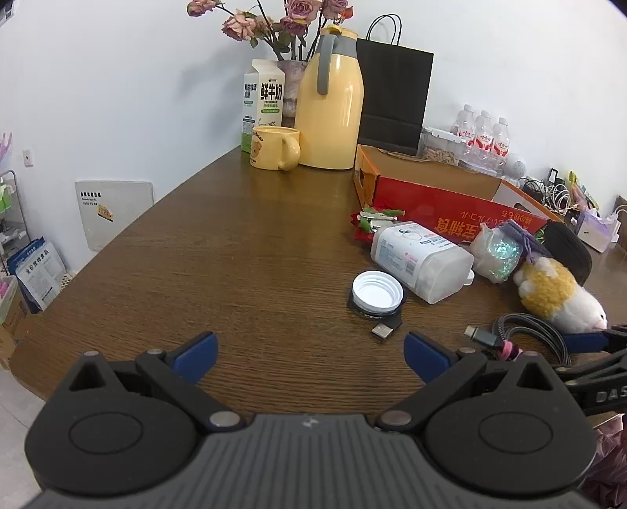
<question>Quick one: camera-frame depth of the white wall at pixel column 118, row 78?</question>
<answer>26.9 inches</answer>
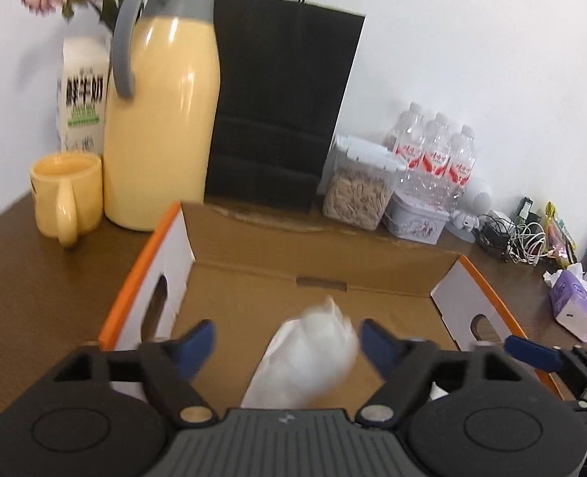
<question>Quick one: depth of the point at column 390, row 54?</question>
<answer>18.7 inches</answer>
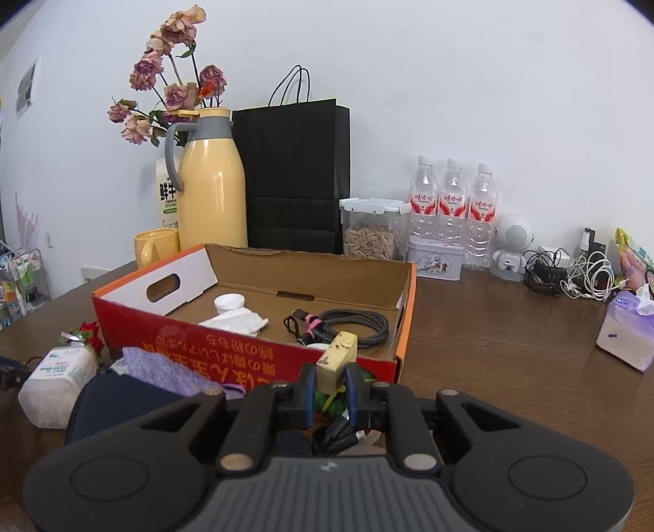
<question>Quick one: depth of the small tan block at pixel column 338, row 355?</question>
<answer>5.3 inches</answer>
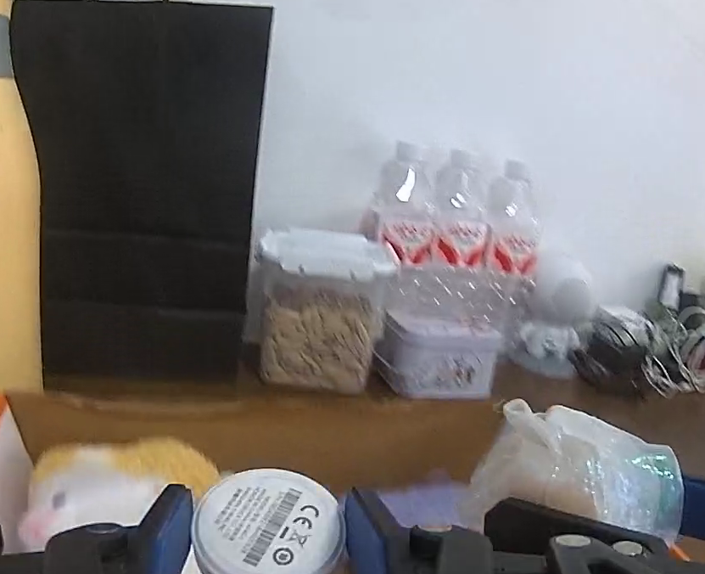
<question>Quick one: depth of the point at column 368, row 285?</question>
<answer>21.3 inches</answer>
